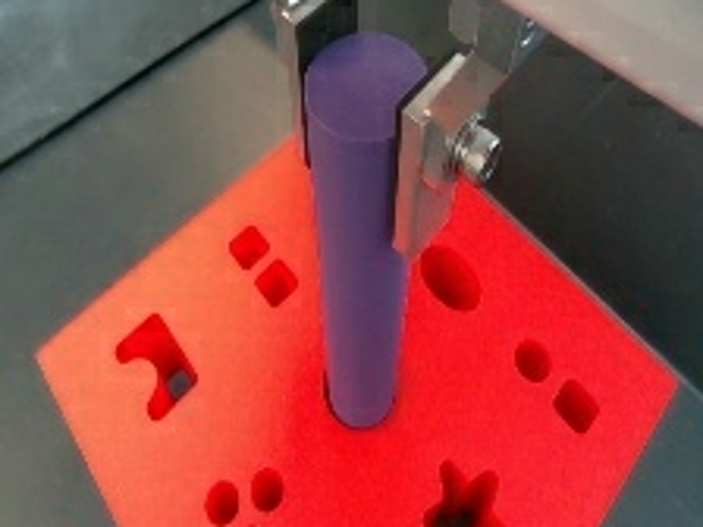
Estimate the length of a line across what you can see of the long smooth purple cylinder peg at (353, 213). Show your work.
Physical span ≈ 13.0 cm
Edge pixels: (336, 414), (369, 33)
Span in pixels = √((369 − 336)² + (414 − 33)²) = 382 px
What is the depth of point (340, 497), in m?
0.215
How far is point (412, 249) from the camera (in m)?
0.126
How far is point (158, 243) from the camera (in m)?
0.331
